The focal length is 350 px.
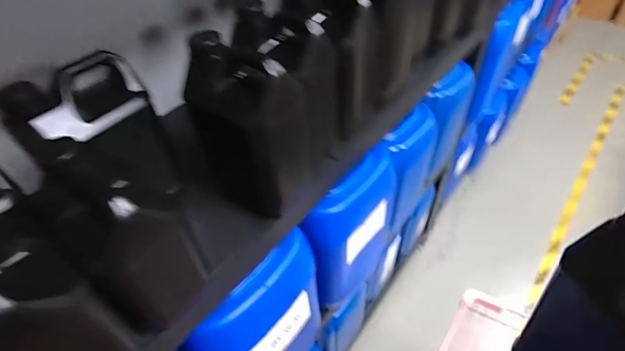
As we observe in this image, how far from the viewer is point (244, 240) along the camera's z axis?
1.626 feet

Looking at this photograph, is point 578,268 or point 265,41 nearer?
point 578,268

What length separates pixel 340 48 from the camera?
0.510 m

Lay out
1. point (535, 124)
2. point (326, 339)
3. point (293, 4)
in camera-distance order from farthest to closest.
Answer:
point (535, 124), point (326, 339), point (293, 4)

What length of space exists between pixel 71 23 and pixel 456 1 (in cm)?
75.5

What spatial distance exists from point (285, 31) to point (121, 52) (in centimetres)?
34.1

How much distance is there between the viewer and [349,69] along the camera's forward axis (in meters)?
0.537

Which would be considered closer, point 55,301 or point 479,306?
point 55,301

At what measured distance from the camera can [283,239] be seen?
0.572 m

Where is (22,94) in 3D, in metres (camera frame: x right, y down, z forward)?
(-0.307, -0.085, 0.367)

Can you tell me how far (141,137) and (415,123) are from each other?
64.5 centimetres

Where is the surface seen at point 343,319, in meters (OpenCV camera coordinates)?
(0.094, 0.445, 1.077)

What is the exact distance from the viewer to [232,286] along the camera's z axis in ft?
1.650

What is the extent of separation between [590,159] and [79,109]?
102.18 inches

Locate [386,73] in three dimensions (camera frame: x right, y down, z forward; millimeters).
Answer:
(130, -179, 636)

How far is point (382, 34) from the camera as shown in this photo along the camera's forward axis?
0.578 meters

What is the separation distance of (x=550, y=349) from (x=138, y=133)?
20.20 inches

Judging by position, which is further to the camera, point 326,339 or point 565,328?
point 326,339

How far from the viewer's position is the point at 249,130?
42.9 centimetres

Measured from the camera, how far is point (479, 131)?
161.0cm

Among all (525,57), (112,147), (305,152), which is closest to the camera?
(112,147)

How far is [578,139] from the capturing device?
7.557ft

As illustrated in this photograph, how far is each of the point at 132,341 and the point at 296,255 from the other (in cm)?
28.0
